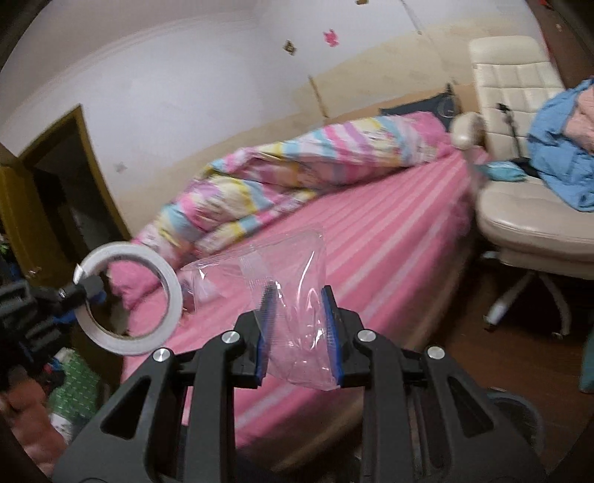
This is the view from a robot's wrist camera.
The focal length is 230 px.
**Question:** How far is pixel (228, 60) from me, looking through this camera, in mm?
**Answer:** 1756

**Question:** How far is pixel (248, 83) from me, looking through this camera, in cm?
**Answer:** 193.9

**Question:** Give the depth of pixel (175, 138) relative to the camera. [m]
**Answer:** 1.663

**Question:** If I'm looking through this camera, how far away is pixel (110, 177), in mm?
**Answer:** 1385

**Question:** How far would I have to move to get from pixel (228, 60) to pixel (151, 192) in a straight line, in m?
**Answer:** 1.550

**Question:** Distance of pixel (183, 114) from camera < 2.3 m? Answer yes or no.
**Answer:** Yes

